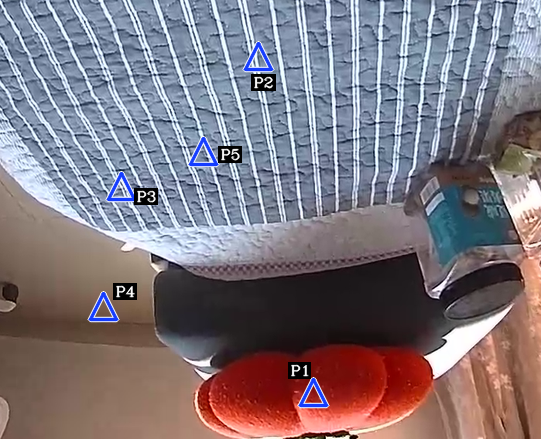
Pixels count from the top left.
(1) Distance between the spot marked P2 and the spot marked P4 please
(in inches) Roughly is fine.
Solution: It's about 56 inches.
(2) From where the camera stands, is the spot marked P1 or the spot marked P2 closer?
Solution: Looks like the spot marked P2.
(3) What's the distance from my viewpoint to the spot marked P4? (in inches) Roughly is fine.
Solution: 62 inches or so.
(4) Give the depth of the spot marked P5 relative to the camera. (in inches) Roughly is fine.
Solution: Roughly 19 inches.
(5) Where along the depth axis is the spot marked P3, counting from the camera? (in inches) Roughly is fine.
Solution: Maybe 20 inches.
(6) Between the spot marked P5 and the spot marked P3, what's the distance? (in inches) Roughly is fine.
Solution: Close to 4 inches.
